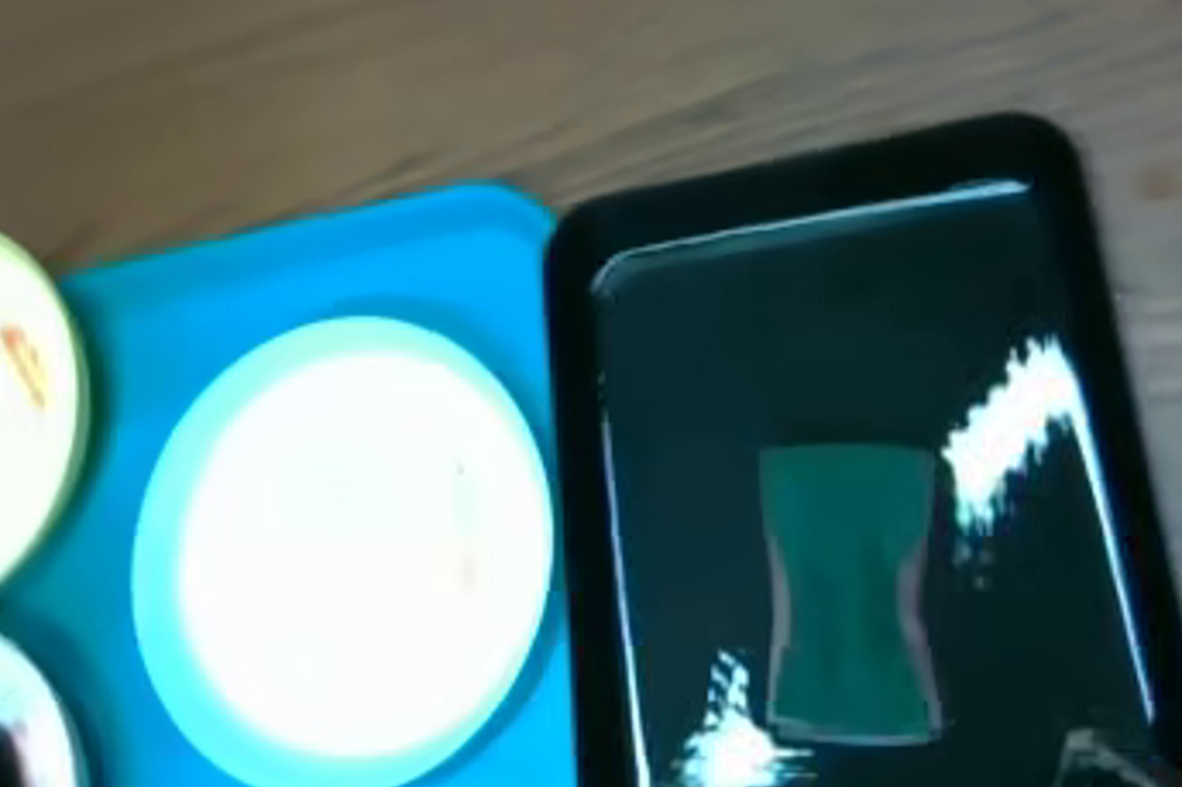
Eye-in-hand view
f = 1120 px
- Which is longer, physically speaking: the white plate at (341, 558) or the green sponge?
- the white plate
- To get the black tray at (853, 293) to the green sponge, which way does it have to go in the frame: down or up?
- down
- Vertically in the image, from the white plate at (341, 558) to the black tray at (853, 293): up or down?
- up
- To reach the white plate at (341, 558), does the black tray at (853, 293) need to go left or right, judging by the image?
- left
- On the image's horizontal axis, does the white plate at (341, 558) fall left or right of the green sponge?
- left
